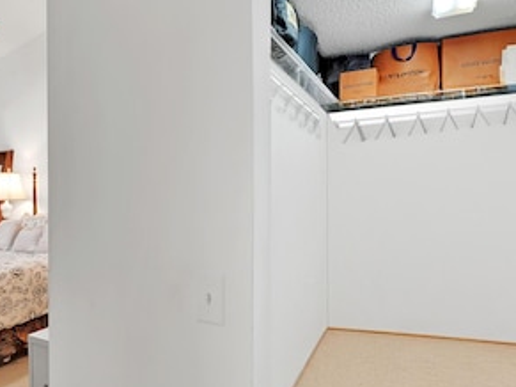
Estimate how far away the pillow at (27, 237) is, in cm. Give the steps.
Endpoints: (14, 240), (46, 240)
Physical span ~ 32.2 cm
Span in pixels = 46 - 14 = 32 px
Focal length ~ 420 px
Distance = focal length * physical span / span in pixels = 420 * 32.2 / 32 = 422.6 cm
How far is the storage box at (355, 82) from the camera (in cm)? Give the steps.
Endpoints: (338, 84), (377, 84)
Physical span ~ 33.4 cm
Span in pixels = 377 - 338 = 39 px
Distance = focal length * physical span / span in pixels = 420 * 33.4 / 39 = 359.7 cm
